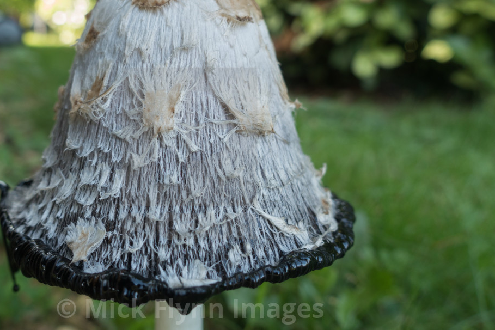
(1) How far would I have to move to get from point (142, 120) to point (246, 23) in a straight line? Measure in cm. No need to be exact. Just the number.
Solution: 3
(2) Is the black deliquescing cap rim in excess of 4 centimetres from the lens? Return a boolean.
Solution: true
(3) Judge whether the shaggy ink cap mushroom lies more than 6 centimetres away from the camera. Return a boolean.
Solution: true
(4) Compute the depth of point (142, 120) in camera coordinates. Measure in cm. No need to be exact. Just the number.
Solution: 9
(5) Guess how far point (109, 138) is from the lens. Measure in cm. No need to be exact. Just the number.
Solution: 10
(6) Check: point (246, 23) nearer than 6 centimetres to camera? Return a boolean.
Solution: false
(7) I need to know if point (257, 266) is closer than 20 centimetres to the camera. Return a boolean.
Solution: true
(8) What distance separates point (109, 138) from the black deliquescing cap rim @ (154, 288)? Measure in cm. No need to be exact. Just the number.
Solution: 3
